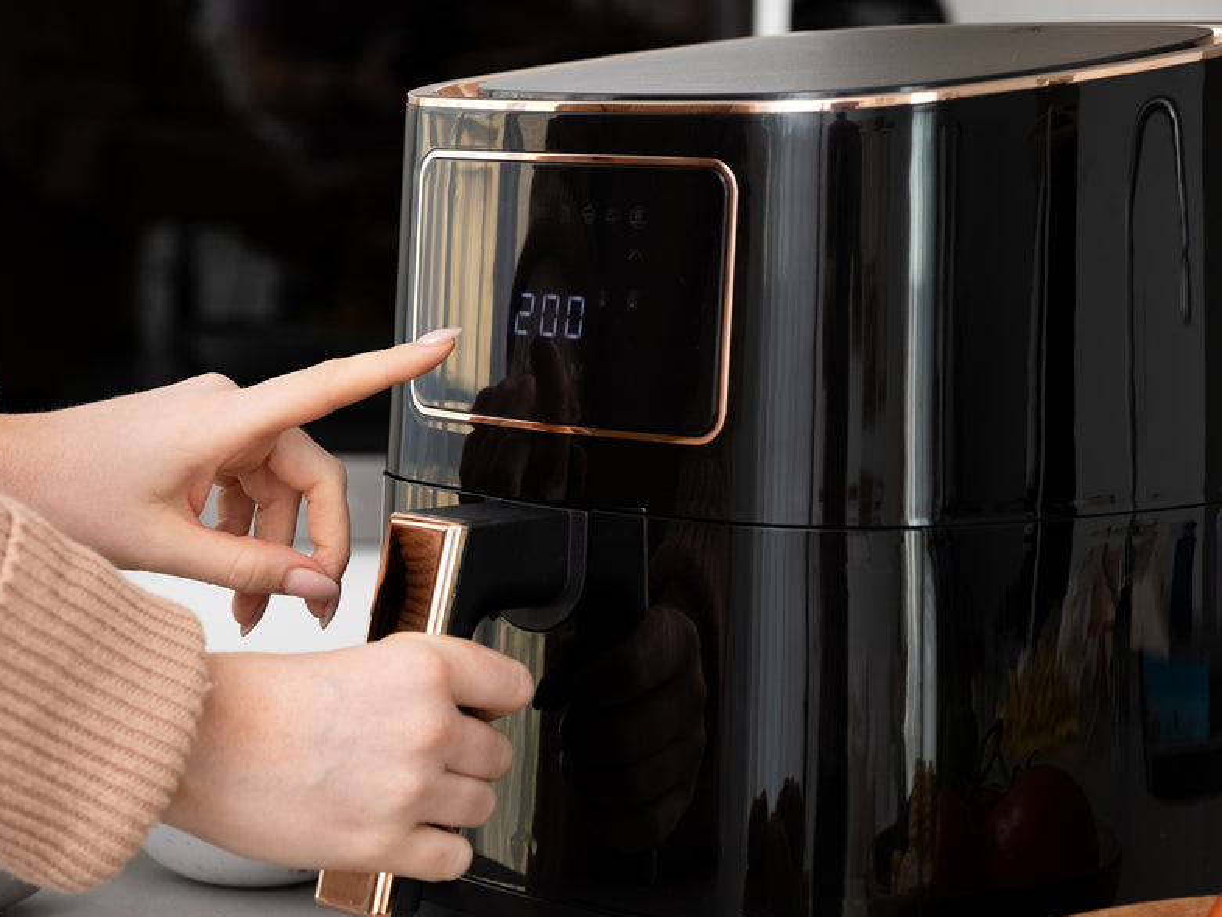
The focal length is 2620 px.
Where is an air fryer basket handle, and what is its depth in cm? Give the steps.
Location: (456, 604)
Edge pixels: (341, 909), (506, 503)
Apparent size = sqrt((506 - 341)^2 + (909 - 503)^2) = 438 px
Physical size ≈ 14.4 cm
Distance from the camera = focal length * physical size / apparent size = 2620 * 14.4 / 438 = 86.1 cm
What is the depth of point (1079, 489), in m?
0.847
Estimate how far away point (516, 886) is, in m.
0.903
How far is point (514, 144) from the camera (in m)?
0.891
